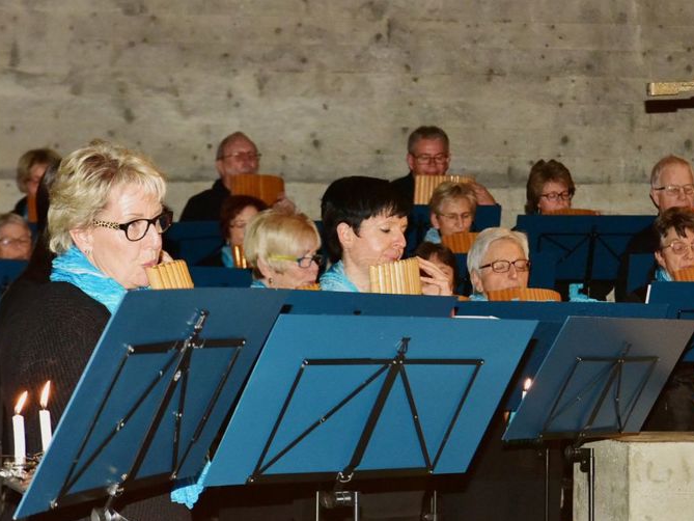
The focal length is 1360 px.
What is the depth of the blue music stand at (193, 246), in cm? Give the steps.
Edges: (164, 241), (223, 241)
Actual size ≈ 31.8 cm
Size in pixels = 223 - 164 = 59 px
Depth = focal length × actual size / size in pixels = 1360 × 31.8 / 59 = 733.0 cm
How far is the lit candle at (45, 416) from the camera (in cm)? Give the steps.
Edges: (44, 383), (46, 450)
Actual size ≈ 13.5 cm
Size in pixels = √((46 - 44)² + (450 - 383)²) = 67 px
Depth = focal length × actual size / size in pixels = 1360 × 13.5 / 67 = 274.0 cm
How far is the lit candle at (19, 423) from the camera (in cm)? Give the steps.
Edges: (20, 393), (18, 465)
Actual size ≈ 14.2 cm
Size in pixels = √((20 - 18)² + (465 - 393)²) = 72 px
Depth = focal length × actual size / size in pixels = 1360 × 14.2 / 72 = 268.2 cm
